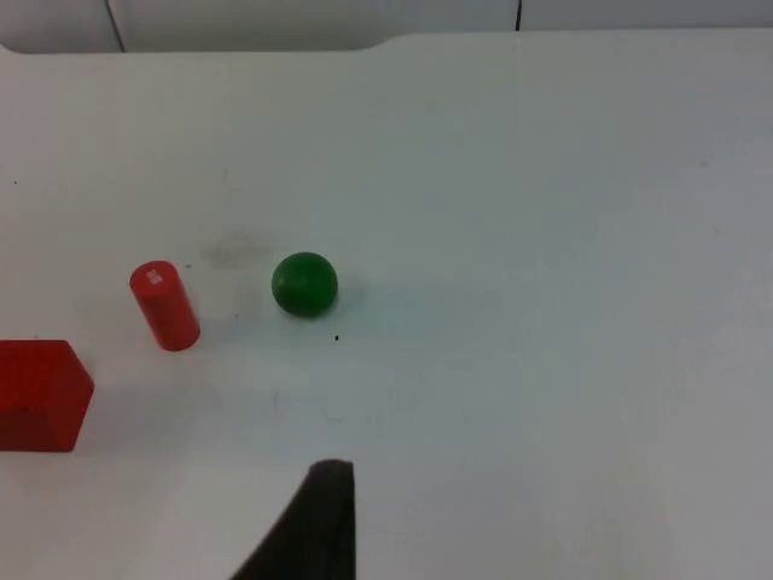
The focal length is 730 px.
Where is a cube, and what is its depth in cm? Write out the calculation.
Position in the image: (39, 394)
Edge pixels: (47, 340), (47, 451)
Span in pixels = 451 − 340 = 111 px
True span ≈ 6.6 cm
Depth = focal length × true span ÷ span in pixels = 730 × 6.6 ÷ 111 = 43.4 cm
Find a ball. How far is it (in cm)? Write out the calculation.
Position in the image: (304, 284)
Edge pixels: (304, 251), (304, 318)
Span in pixels = 318 − 251 = 67 px
True span ≈ 4.4 cm
Depth = focal length × true span ÷ span in pixels = 730 × 4.4 ÷ 67 = 47.9 cm
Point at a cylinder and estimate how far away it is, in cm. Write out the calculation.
Position in the image: (164, 305)
Edge pixels: (144, 315), (187, 296)
Span in pixels = √((187 − 144)² + (315 − 296)²) = 47 px
True span ≈ 2.8 cm
Depth = focal length × true span ÷ span in pixels = 730 × 2.8 ÷ 47 = 43.5 cm
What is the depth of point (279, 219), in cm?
56.3
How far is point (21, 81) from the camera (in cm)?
69.6
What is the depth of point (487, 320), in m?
0.492
